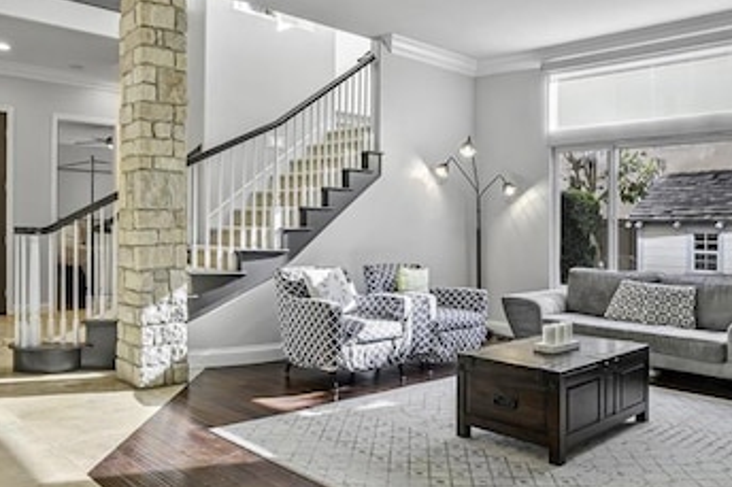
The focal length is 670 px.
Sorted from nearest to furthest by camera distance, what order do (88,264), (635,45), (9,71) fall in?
(88,264), (635,45), (9,71)

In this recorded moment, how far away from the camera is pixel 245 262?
221 inches

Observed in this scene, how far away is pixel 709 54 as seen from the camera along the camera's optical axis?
20.2 ft

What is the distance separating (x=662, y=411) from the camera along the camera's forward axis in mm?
4499

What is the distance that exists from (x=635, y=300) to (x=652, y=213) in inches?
48.6

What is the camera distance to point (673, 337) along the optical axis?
5197 mm

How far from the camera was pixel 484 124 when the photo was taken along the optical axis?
7.67 metres

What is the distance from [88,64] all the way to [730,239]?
7.11 meters

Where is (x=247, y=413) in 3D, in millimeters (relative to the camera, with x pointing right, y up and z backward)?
(-755, -1072, -4214)

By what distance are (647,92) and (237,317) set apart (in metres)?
4.40

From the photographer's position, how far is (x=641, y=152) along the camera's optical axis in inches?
265

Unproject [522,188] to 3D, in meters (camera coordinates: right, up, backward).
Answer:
(1.66, 0.60, -7.32)

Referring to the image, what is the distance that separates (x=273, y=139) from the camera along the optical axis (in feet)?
21.5

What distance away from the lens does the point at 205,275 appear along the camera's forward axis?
18.0ft

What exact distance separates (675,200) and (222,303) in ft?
14.1

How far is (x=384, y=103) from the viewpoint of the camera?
671 cm

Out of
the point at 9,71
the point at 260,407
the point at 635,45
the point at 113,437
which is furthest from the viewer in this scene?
the point at 9,71

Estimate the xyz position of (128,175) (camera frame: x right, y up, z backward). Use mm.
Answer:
(-1731, 497, -4754)

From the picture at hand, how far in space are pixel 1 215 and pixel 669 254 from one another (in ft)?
24.5

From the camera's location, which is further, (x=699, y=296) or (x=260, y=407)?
(x=699, y=296)

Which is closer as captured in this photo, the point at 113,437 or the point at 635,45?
the point at 113,437

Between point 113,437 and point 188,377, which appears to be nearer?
point 113,437

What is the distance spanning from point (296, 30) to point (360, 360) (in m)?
4.41
